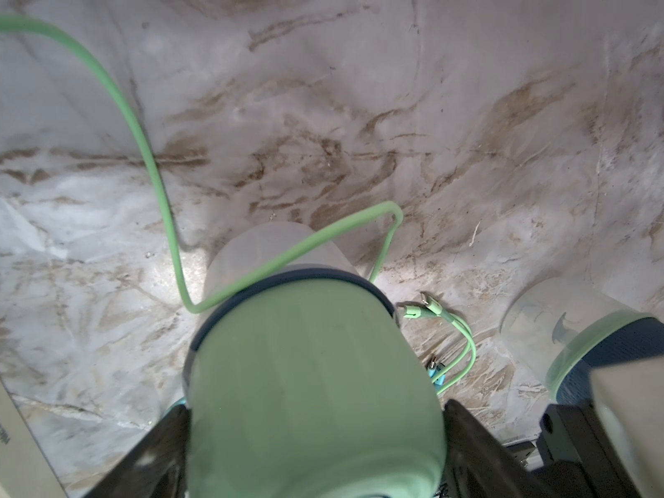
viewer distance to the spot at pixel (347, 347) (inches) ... 3.1
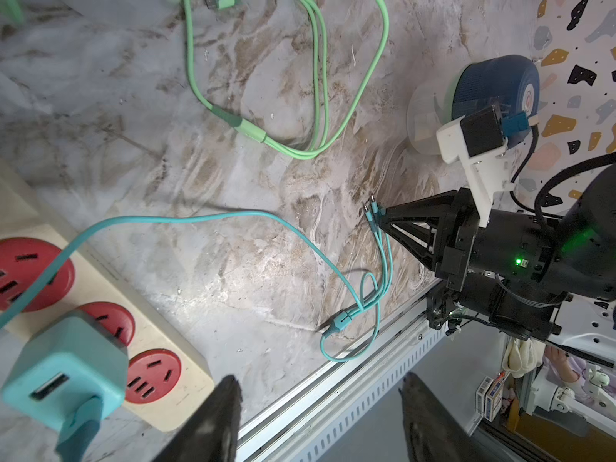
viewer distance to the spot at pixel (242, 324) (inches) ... 9.5
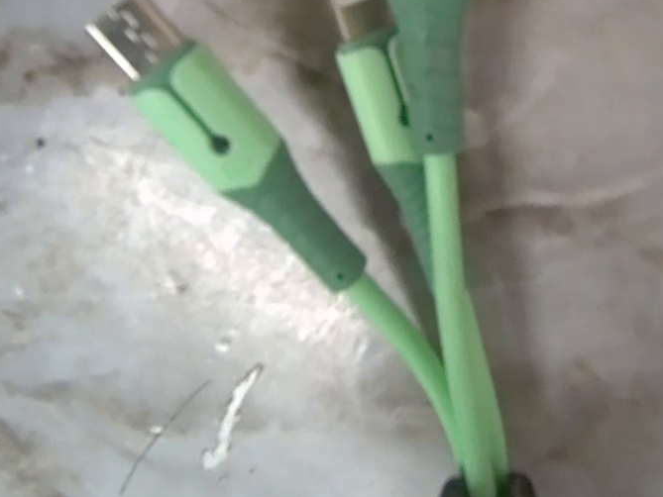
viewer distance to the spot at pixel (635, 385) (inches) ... 3.4
